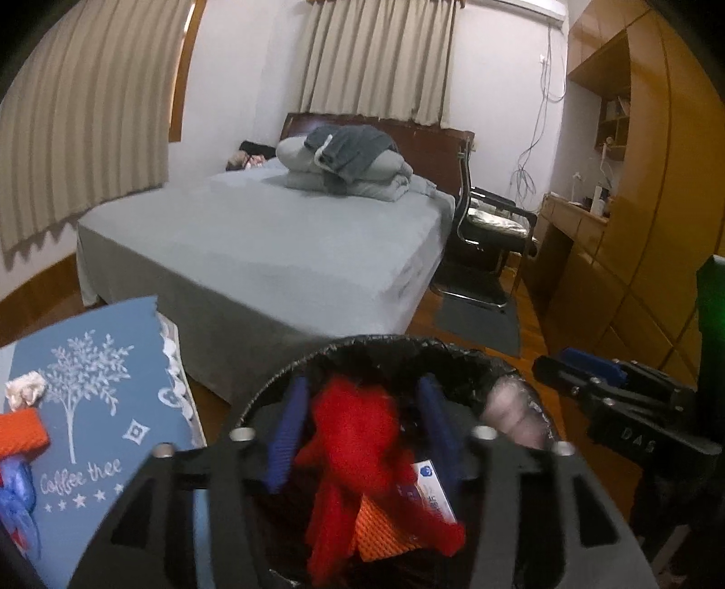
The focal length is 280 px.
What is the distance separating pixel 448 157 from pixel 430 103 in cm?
50.9

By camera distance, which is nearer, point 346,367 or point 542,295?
point 346,367

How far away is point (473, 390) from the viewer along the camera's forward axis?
0.31 meters

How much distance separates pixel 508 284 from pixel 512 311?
1.255 feet

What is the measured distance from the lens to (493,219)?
1.45 metres

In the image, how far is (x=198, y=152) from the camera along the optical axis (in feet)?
6.43

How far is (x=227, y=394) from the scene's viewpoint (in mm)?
728

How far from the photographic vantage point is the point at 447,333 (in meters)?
1.27

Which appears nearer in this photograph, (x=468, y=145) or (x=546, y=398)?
(x=546, y=398)

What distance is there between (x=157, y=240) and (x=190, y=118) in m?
1.99

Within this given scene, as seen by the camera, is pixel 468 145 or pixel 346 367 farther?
pixel 468 145

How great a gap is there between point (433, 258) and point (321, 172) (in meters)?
0.76

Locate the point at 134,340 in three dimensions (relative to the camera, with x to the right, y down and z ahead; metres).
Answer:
(-0.314, 0.043, 0.285)

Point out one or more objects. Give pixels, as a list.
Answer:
- red cloth (354,435)

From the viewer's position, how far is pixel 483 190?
1575 millimetres

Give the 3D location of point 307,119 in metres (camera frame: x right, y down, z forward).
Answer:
(-0.526, -1.814, 2.175)

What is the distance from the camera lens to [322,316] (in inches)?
19.76

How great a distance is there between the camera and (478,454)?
0.234 ft
